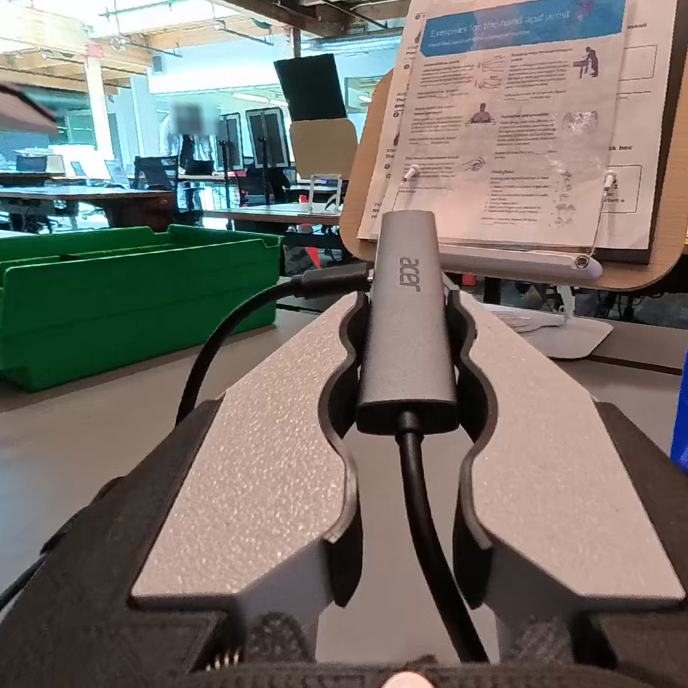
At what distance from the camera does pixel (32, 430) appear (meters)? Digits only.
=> 0.39
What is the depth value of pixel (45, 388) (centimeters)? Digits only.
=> 47
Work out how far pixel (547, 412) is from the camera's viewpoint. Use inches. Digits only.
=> 3
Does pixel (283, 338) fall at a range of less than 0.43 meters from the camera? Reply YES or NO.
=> NO
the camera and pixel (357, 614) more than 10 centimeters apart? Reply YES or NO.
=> YES
